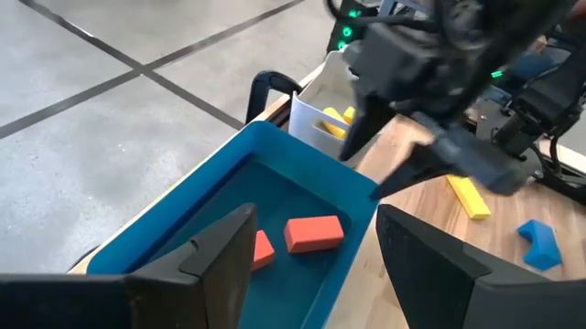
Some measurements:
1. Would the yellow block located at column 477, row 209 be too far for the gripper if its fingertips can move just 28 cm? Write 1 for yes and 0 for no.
1
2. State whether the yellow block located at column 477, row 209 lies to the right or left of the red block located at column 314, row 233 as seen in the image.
right
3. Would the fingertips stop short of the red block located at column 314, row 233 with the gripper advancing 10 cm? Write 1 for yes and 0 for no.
1
